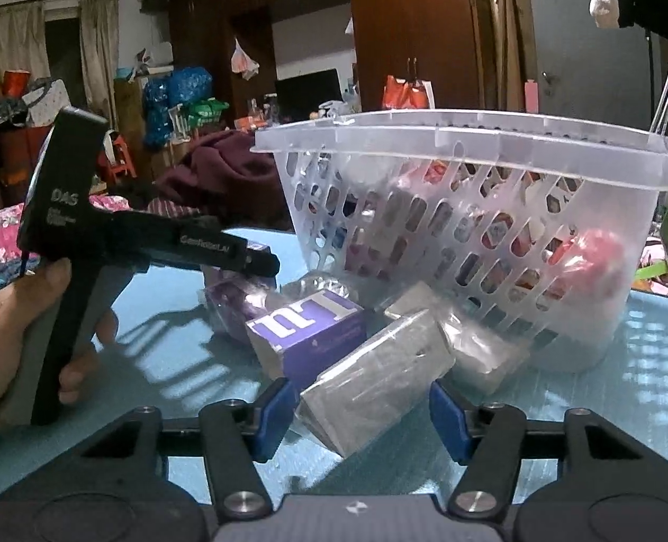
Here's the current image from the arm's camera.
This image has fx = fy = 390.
Looking through the camera, the point at (313, 343) is about 193 mm away.
In the comparison between the point at (255, 276) and the point at (377, 515), the closer to the camera is the point at (377, 515).
The distance from the point at (192, 90) to the point at (403, 89) is 1756 mm.
